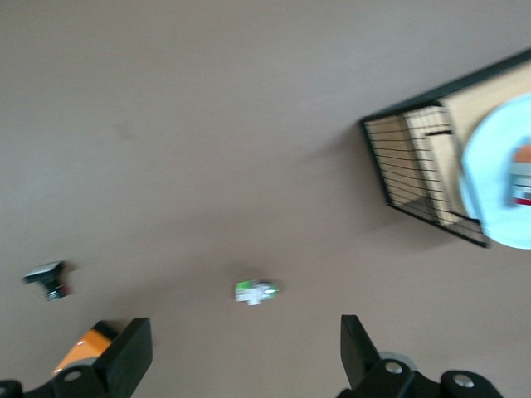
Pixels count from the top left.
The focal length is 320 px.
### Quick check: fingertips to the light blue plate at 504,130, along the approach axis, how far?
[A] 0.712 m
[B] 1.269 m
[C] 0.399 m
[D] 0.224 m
D

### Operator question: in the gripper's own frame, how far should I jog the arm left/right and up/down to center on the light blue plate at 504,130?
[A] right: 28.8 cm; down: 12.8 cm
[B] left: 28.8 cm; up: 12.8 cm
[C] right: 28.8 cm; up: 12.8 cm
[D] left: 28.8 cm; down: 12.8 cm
C

